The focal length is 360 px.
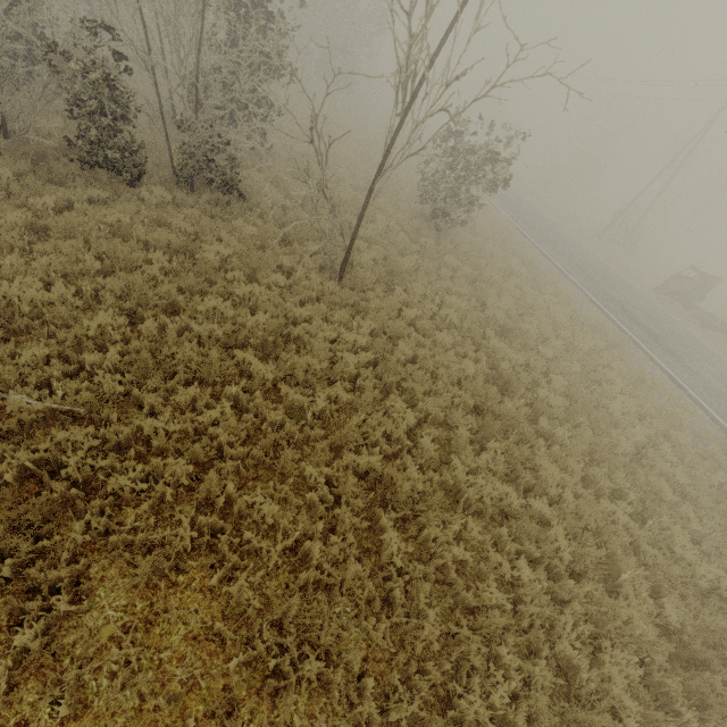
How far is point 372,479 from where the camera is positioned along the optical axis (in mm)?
5941

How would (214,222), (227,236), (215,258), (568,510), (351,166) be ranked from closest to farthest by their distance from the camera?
(568,510) < (215,258) < (227,236) < (214,222) < (351,166)

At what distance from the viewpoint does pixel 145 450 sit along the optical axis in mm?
5039

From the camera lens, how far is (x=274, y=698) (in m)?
3.83

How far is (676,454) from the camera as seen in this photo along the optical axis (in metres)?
10.3

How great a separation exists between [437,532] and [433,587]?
2.50 feet

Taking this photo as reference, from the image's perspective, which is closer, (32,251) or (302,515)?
(302,515)

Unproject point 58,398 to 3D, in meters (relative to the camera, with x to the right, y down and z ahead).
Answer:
(-4.19, 0.48, 4.99)

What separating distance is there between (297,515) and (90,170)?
1023 cm

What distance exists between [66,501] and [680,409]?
14.5 meters

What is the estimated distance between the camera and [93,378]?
517cm

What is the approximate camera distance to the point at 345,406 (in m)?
7.18

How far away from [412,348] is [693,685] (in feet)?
23.5

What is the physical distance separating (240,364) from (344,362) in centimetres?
222

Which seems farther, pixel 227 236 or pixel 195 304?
pixel 227 236

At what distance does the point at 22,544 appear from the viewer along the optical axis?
3779 millimetres

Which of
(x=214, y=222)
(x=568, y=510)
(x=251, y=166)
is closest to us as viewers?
(x=568, y=510)

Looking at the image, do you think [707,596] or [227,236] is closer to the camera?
[707,596]

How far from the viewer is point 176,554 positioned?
14.6 ft

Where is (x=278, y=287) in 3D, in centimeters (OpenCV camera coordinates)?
(-214, -191, 921)

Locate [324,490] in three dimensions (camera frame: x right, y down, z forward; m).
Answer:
(-0.58, 1.88, 5.41)

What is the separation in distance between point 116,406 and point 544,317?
42.6 feet
